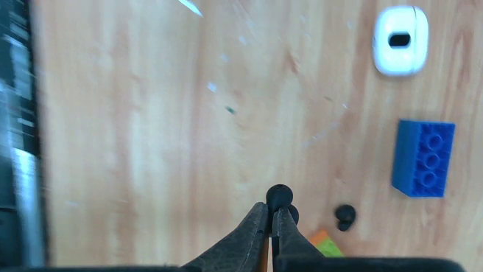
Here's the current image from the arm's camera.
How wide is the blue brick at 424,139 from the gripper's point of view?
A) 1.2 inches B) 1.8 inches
B
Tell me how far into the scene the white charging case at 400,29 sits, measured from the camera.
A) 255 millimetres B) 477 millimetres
A
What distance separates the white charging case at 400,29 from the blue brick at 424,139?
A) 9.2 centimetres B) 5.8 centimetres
A
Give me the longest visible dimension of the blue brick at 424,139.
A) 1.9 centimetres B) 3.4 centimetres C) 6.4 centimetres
C
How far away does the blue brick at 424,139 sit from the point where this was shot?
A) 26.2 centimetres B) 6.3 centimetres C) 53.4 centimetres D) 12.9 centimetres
A
